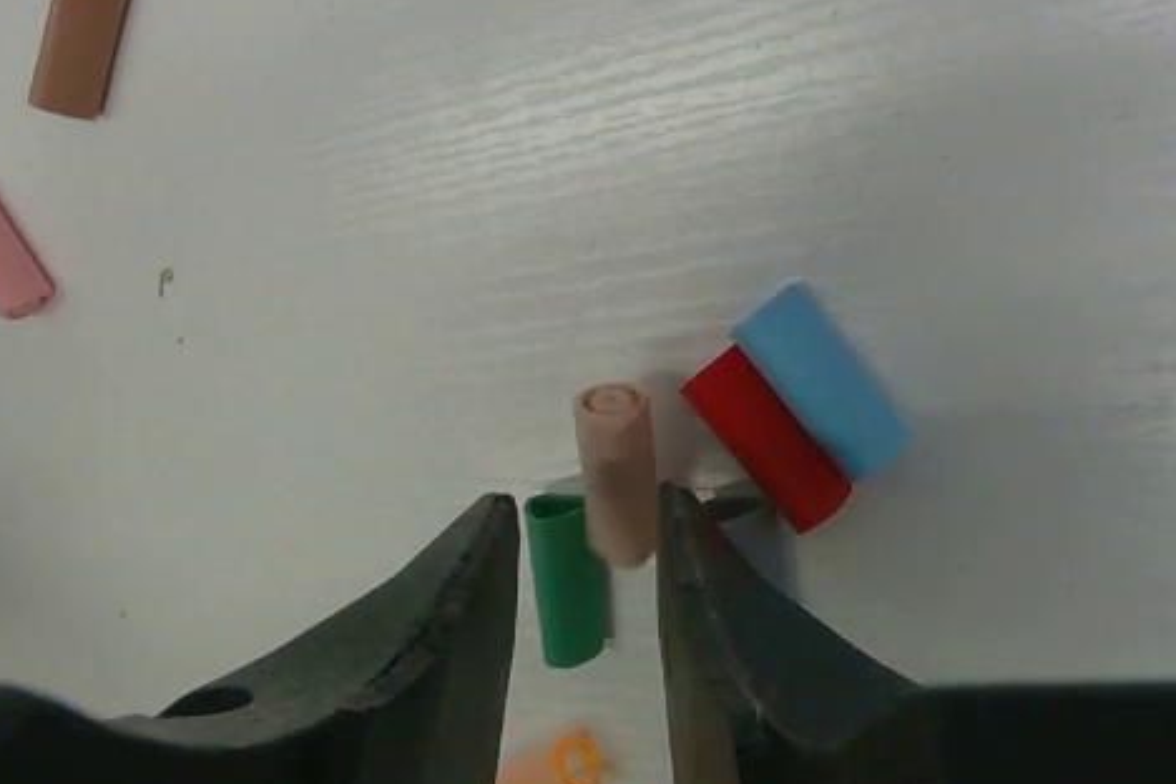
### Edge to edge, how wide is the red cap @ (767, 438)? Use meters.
0.011

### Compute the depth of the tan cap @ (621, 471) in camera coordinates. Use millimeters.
162

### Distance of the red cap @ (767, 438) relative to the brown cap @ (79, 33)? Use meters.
0.155

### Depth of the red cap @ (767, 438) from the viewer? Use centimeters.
15.5

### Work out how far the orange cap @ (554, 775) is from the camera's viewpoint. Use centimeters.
19.5

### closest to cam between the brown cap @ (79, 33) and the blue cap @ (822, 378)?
blue cap

